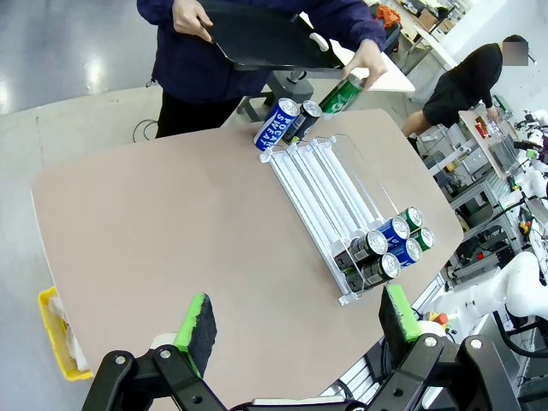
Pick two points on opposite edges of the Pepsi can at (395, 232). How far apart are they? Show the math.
True size ≈ 5.3 cm
Endpoints: (389, 220), (401, 243)
Size in the image = √((401 - 389)² + (243 - 220)²) = 26 px
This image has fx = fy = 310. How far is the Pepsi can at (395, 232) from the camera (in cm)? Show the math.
Depth = focal length · true size / size in the image = 310 · 5.3 / 26 = 63.2 cm
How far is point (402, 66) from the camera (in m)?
3.285
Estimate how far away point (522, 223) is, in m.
1.896
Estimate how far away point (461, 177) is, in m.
2.591
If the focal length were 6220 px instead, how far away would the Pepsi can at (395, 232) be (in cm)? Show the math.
Depth = focal length · true size / size in the image = 6220 · 5.3 / 26 = 1267.9 cm
